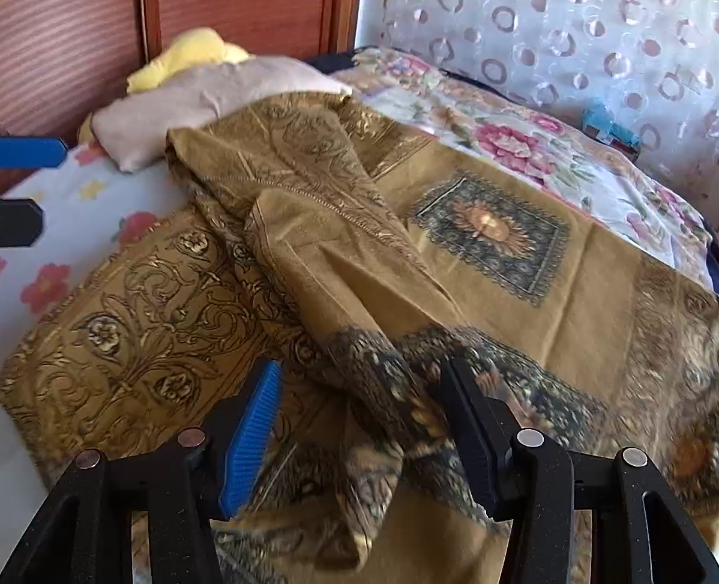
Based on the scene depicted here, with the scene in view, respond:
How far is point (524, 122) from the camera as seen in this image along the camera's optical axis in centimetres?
105.9

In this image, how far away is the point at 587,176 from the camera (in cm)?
90.3

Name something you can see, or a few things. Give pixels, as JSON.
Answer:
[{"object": "folded ridge", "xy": [364, 406]}]

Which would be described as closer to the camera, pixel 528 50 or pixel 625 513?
pixel 625 513

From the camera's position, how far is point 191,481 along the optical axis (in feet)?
0.211

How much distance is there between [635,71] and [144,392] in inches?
78.98

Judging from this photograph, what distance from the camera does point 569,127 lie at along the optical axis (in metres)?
1.100

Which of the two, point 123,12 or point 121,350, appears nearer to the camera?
point 121,350

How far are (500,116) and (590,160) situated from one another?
32.5 centimetres

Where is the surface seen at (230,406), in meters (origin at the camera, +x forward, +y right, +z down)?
(0.088, -0.033, 0.029)

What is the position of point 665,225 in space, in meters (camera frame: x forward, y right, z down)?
(0.820, 0.899, -0.184)

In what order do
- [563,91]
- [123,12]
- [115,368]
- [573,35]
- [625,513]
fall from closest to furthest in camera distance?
[625,513], [115,368], [123,12], [573,35], [563,91]

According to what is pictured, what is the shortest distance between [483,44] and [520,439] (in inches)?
79.48

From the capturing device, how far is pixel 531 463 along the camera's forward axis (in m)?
0.068

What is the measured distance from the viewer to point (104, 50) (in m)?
0.525

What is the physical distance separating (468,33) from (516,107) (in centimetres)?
76.6

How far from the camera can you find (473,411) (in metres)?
0.090

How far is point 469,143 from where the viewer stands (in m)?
0.905
